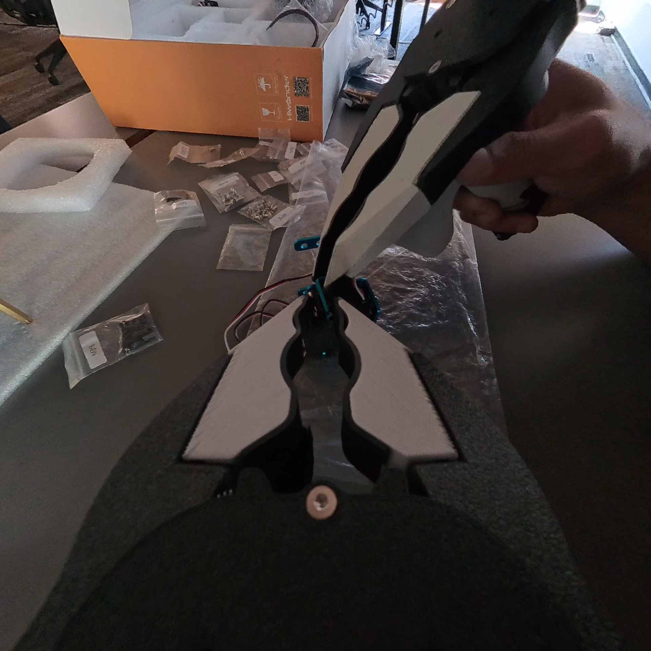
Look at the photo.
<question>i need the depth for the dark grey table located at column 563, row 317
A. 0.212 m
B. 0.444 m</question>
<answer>A.</answer>
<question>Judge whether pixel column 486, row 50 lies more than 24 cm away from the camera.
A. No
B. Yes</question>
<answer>A.</answer>
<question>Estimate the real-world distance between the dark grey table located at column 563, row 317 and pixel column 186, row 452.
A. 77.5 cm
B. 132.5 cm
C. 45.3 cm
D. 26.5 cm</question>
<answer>D.</answer>
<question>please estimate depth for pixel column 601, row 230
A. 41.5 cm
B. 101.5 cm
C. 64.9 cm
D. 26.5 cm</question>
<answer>D.</answer>
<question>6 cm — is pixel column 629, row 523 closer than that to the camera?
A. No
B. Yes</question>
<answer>A.</answer>
